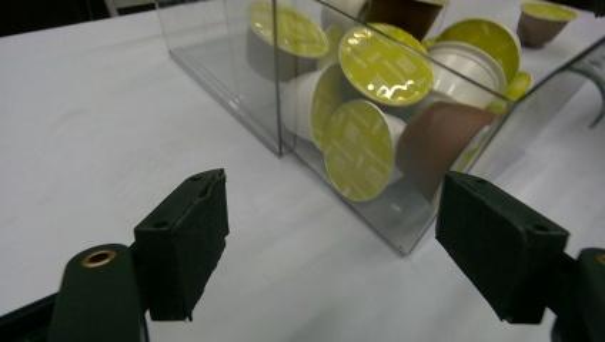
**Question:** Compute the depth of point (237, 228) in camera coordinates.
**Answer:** 172 mm

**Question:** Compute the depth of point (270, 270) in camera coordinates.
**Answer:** 156 mm

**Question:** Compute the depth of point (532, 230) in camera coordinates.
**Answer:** 64 mm

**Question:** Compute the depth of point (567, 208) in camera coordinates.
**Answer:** 188 mm

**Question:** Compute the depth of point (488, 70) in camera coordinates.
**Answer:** 171 mm

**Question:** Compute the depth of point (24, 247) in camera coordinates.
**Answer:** 160 mm

